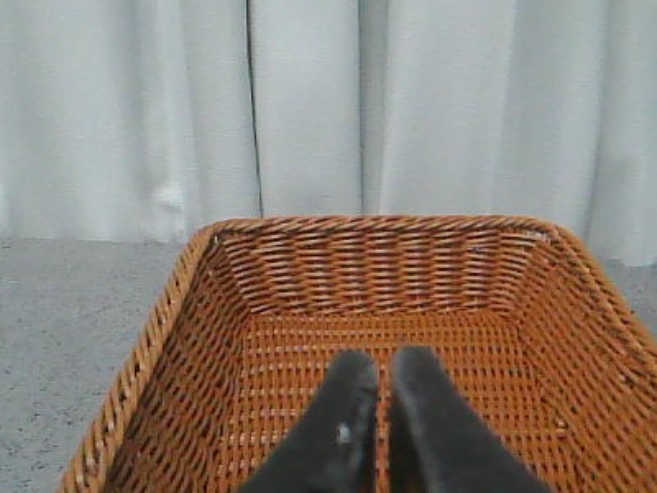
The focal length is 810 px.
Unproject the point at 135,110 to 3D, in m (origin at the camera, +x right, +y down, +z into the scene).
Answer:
(-0.150, -0.106, 0.641)

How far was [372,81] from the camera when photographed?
2.031 ft

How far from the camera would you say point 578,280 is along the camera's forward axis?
45.2 centimetres

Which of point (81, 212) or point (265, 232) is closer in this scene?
point (265, 232)

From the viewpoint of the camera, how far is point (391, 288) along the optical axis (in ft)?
1.736

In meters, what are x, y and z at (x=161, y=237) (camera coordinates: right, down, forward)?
(-0.137, -0.008, 0.680)

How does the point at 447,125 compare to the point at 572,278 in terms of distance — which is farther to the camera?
the point at 447,125

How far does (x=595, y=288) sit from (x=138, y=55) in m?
0.388

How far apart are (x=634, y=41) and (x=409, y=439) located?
0.592 m

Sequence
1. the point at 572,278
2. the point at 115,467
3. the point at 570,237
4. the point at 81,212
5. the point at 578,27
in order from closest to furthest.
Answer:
the point at 115,467 → the point at 572,278 → the point at 570,237 → the point at 578,27 → the point at 81,212

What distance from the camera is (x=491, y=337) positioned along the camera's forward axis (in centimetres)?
49.2

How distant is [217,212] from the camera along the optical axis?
2.164ft

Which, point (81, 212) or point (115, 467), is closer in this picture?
point (115, 467)

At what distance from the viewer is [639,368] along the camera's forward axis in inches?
14.26

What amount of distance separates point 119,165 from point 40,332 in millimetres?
173

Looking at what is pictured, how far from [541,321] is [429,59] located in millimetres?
226

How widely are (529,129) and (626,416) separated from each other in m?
0.304

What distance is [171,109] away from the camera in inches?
24.62

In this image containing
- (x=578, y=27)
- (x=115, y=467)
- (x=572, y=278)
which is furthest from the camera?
(x=578, y=27)

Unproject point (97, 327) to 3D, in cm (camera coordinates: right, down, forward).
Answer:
(-14.8, 5.2, 53.8)

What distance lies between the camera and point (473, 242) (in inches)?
20.76

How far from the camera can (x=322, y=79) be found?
23.75 inches

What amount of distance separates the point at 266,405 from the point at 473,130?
0.956 ft
